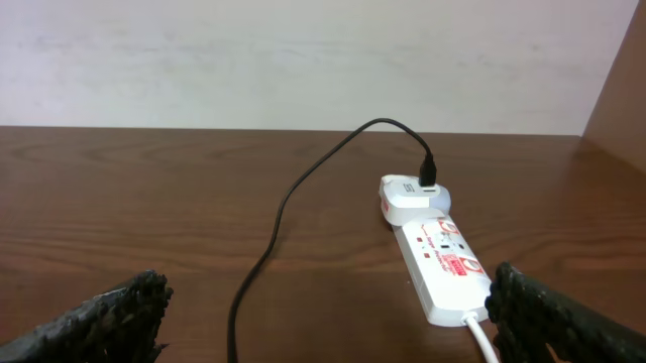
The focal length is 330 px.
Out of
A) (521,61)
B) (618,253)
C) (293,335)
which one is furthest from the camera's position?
(521,61)

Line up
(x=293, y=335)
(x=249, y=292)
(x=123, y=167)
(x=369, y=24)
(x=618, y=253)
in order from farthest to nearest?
(x=369, y=24), (x=123, y=167), (x=618, y=253), (x=249, y=292), (x=293, y=335)

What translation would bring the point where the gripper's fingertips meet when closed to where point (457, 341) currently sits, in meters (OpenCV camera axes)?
(0.108, 0.092, 0.161)

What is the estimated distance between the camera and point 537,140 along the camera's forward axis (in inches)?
23.21

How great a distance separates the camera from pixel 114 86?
552 mm

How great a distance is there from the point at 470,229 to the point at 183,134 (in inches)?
18.94

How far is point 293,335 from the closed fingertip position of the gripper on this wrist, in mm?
186

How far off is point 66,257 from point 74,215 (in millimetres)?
76

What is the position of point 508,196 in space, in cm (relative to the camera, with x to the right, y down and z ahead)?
(25.1, 2.2, 43.4)

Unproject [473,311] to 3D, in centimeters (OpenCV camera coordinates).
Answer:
(12.3, 10.5, 25.9)

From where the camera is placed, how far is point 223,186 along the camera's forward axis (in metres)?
0.439

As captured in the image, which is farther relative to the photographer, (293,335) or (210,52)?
(210,52)

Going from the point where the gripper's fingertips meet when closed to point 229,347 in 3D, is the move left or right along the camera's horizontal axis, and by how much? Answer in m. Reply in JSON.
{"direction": "left", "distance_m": 0.069}

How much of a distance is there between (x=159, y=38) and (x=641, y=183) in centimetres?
75.8

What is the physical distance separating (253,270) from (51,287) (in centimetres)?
17.9

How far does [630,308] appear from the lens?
0.941ft

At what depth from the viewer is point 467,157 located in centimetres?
52.4

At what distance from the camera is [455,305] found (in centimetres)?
26.2

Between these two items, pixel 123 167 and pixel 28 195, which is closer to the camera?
pixel 28 195

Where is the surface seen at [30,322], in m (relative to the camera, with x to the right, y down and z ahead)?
(-0.233, 0.115, 0.262)

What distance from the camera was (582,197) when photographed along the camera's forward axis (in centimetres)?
43.6

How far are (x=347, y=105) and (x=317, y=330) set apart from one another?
1.393 ft

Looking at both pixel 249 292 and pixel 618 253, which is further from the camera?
pixel 618 253

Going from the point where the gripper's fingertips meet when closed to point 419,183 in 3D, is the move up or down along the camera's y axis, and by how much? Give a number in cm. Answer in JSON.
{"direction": "up", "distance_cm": 3.2}

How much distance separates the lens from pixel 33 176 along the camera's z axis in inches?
17.66

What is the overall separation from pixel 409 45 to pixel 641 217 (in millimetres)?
396

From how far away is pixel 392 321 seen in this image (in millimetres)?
270
